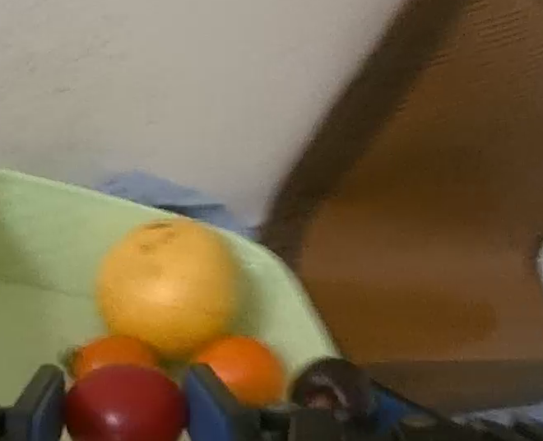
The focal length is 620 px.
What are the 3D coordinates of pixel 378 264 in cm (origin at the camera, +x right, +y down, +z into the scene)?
(7.8, 3.1, 43.9)

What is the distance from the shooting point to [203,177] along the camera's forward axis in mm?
362

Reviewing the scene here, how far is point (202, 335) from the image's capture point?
254 mm

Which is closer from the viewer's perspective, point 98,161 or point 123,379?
point 123,379

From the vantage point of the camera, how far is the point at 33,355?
0.820 feet

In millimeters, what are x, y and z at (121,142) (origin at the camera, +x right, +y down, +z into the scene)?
(-80, -42, 321)

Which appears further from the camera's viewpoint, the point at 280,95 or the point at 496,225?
the point at 496,225

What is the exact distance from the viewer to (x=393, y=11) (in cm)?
34.3

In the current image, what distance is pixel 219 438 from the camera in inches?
4.54

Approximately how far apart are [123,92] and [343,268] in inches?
7.79

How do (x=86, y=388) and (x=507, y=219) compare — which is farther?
(x=507, y=219)

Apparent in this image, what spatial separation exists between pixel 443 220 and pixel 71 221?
29.6cm

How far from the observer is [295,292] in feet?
0.992

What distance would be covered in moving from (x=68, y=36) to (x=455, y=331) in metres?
0.340

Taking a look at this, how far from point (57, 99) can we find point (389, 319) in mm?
261

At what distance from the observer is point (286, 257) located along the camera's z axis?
1.311 feet

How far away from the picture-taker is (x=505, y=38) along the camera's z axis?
36.2 cm

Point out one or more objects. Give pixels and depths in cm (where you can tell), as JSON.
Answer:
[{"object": "red plum", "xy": [123, 419], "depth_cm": 13.5}, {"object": "dark plum", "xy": [328, 386]}, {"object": "yellow-orange fruit", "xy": [168, 290], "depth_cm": 25.0}]
